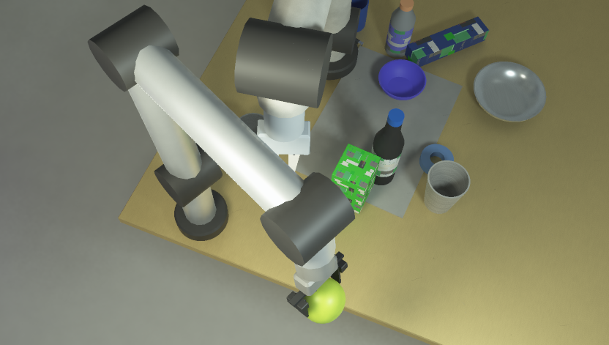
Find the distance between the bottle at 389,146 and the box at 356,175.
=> about 0.08 meters
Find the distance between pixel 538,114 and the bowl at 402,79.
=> about 0.32 meters
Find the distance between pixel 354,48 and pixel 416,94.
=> about 0.19 meters
